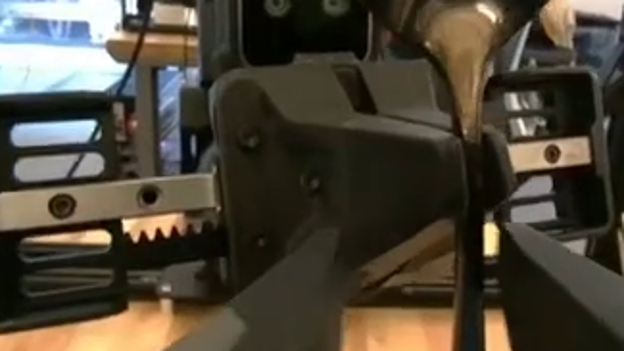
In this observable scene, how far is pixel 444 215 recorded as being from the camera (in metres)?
0.114

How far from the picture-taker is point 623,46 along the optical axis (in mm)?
508

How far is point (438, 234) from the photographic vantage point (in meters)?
0.122

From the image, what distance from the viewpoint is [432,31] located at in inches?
4.34

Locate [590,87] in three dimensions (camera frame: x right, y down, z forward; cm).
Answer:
(9.5, -3.0, 20.3)

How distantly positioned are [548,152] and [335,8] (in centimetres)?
8.5

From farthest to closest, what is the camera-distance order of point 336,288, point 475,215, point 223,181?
point 223,181 → point 475,215 → point 336,288

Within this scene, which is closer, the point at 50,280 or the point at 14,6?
the point at 50,280

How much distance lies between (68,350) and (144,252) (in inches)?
16.01

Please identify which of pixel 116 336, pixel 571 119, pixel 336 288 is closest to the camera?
pixel 336 288

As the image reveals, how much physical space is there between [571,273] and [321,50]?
13.8cm

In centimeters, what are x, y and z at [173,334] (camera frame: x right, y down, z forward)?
(-11.6, 13.5, 54.9)

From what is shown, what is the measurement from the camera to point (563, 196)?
20.6cm

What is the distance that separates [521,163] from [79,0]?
4.055 metres

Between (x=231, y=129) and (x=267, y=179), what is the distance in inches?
0.61

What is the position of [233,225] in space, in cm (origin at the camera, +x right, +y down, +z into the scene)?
(-1.9, 1.2, 15.7)

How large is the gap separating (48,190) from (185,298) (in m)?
0.438

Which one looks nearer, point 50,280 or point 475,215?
point 475,215

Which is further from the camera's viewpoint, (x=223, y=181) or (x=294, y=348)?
(x=223, y=181)

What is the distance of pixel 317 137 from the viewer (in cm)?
14.7

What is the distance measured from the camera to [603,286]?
0.077 metres

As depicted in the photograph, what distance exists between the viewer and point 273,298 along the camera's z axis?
0.254 feet

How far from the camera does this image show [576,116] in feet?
0.673
